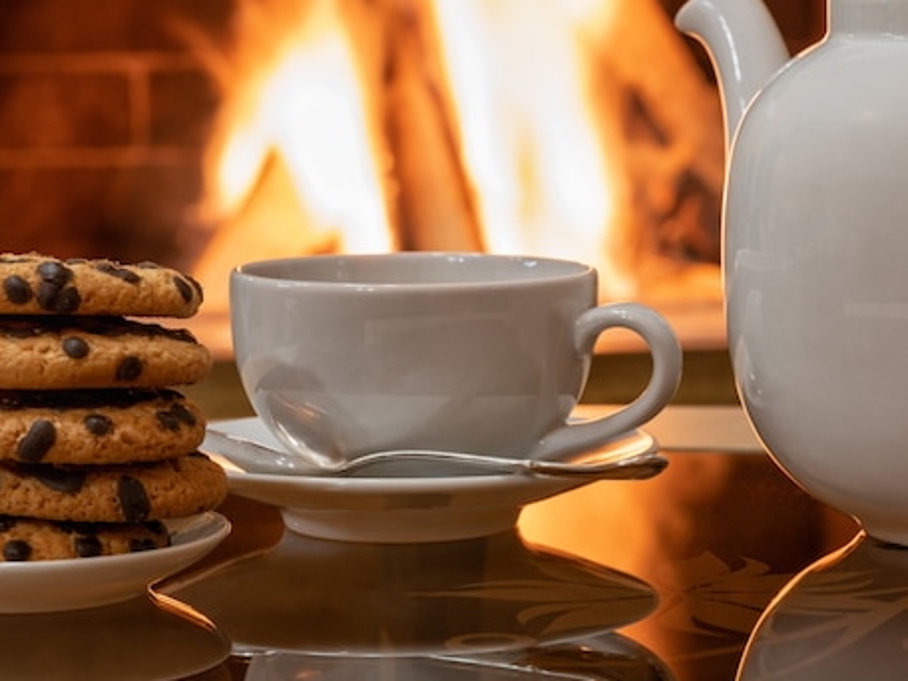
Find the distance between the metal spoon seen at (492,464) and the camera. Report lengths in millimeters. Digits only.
833
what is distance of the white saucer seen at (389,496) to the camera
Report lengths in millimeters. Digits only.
824
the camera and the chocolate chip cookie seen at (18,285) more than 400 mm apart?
Yep
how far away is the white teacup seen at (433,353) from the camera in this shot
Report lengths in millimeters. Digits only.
836
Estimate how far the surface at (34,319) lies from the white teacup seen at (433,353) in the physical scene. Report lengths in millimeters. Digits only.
121
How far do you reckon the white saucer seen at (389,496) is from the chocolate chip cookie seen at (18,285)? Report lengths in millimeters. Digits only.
126
